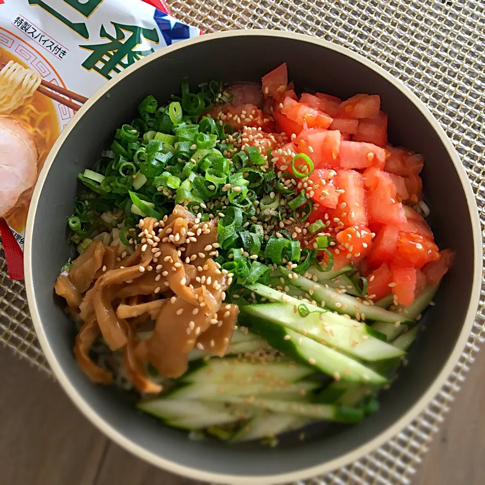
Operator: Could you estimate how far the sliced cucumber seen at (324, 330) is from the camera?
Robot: 25.3 cm
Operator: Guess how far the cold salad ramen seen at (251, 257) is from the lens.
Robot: 26.6 cm
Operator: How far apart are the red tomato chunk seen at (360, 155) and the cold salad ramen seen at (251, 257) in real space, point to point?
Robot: 6.7 cm
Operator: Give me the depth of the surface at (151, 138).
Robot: 28.7 cm
